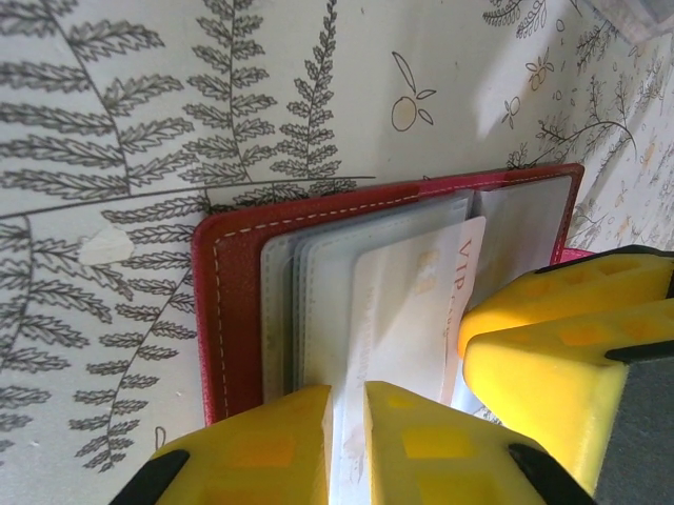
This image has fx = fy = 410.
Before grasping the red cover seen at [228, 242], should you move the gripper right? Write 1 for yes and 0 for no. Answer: 0
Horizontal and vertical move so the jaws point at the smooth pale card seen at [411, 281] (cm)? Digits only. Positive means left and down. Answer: (-1.6, -2.1)
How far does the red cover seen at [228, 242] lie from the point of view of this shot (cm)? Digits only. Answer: 7.0
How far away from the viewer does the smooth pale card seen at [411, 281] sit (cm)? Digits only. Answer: 10.3
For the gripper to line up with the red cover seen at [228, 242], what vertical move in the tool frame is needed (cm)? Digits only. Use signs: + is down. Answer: -4.3
